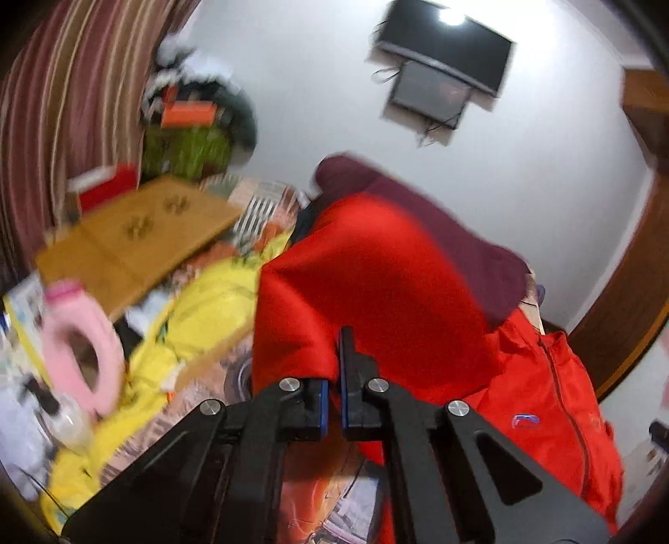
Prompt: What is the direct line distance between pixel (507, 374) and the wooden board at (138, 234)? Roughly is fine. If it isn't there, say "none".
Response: 76 cm

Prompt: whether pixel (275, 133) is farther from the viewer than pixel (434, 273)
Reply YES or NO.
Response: YES

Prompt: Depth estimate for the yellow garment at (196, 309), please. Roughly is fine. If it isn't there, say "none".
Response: 29 cm

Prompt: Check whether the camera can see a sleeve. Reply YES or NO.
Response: YES

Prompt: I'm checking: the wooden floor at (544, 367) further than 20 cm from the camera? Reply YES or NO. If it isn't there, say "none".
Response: none

